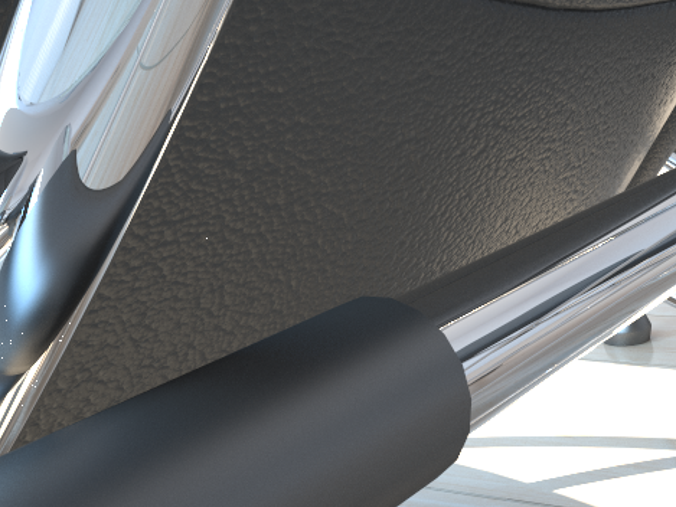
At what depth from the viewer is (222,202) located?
0.33 m

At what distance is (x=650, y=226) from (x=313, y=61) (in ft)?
0.32

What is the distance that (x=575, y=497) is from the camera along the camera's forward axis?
4.66 feet

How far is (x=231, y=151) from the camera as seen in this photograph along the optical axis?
323mm

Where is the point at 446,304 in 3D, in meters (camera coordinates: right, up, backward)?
(0.02, -0.01, -0.21)

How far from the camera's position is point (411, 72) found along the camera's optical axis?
0.34m

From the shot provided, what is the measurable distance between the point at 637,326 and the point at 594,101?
155cm

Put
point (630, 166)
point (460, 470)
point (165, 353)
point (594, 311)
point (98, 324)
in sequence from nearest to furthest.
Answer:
point (594, 311), point (98, 324), point (165, 353), point (630, 166), point (460, 470)

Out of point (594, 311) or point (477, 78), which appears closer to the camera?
point (594, 311)

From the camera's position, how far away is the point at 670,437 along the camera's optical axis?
156 cm

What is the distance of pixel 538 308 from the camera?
225 millimetres

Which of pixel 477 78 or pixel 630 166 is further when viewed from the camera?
pixel 630 166

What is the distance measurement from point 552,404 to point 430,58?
4.70 feet

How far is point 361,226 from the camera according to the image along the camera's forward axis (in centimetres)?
38

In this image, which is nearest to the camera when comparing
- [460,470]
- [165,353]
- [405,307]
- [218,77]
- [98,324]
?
[405,307]

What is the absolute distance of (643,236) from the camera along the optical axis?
265 mm

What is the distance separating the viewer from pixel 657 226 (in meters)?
0.27

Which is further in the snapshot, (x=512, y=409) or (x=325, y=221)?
(x=512, y=409)

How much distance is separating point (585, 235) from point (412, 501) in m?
1.24

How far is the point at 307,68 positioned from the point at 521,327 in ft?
0.40

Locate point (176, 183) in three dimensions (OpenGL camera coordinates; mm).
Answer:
(-40, 17, -319)

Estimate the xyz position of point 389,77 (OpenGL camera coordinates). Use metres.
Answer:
(0.01, 0.05, -0.34)

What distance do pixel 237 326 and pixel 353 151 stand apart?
6 centimetres
